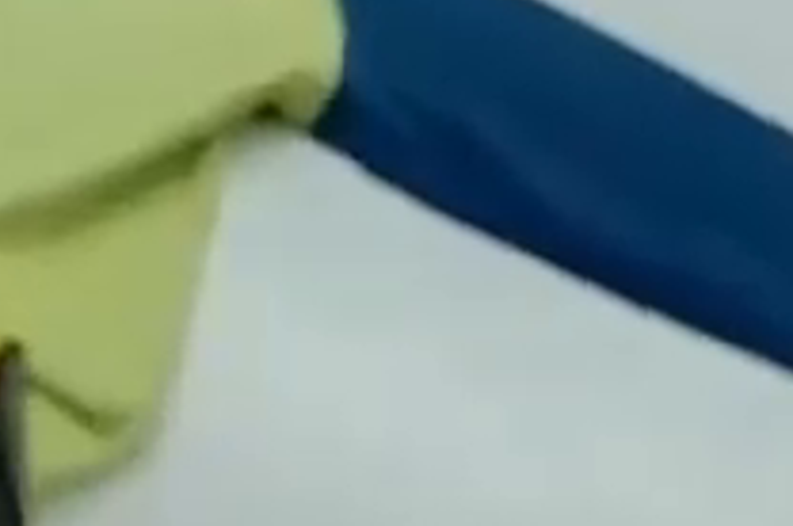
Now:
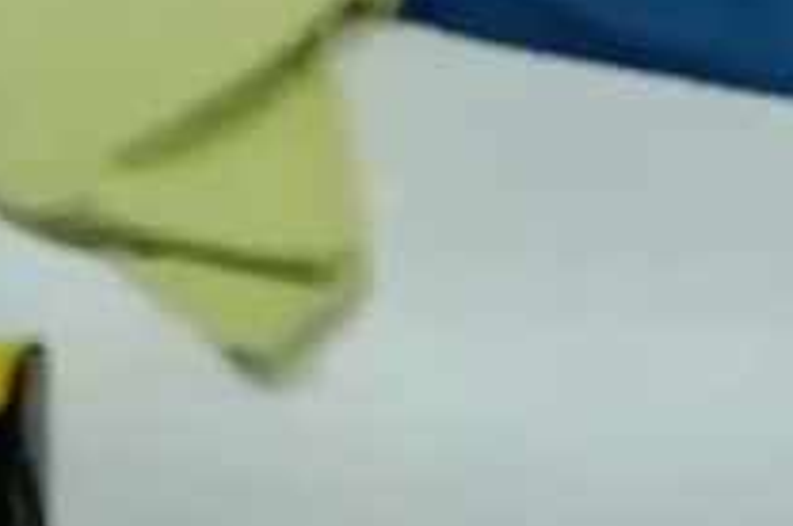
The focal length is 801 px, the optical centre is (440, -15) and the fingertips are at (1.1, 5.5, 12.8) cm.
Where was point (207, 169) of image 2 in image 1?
[50, 266]
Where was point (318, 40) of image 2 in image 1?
[213, 140]
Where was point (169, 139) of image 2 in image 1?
[28, 218]
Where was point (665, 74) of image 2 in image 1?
[600, 284]
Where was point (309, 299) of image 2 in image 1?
[89, 449]
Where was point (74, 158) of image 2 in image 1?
out of view
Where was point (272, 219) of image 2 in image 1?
[86, 345]
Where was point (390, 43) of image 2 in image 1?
[292, 165]
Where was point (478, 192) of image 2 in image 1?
[310, 379]
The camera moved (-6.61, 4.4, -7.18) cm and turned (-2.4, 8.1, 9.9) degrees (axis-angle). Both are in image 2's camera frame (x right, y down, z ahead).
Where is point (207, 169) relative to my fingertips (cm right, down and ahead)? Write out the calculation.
In image 1: (50, 266)
Lens distortion: too large to triangulate
Estimated depth ≈ 31.5 cm
Right of the camera ≈ -9.6 cm
Down from the camera ≈ 7.6 cm
From the fingertips = (right, down, depth) − fingertips = (-9.6, 7.6, 31.5) − (1.1, 5.5, 12.8) = (-10.7, 2.1, 18.7) cm
Would the fingertips close on that exact spot? no
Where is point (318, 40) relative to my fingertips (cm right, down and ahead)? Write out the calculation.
In image 1: (213, 140)
Lens distortion: small
Without the rotation = (213, 140) rotated by (2.4, -8.1, -9.9) degrees = (117, 160)
Parallax in x = 117 − 318 = -201 px
Pixels from centre = 117 − 440 = -323 px
Depth = (focal length × move right − pixels from centre × move ahead) ÷ parallax = (801 × (-6.61) − (-323) × (-7.18)) ÷ (-201) = (-5294.61 − 2319.14) ÷ (-201) = -7613.75 ÷ (-201) = 37.9 cm
Right of the camera = (x − centre x) × depth ÷ focal length = (318 − 440) × 37.9 ÷ 801 = -5.8 cm
Down from the camera = (y − centre y) × depth ÷ focal length = (40 − (-15)) × 37.9 ÷ 801 = 2.6 cm
From the fingertips = (right, down, depth) − fingertips = (-5.8, 2.6, 37.9) − (1.1, 5.5, 12.8) = (-6.9, -2.9, 25.1) cm
Would the fingertips close on that exact spot? no
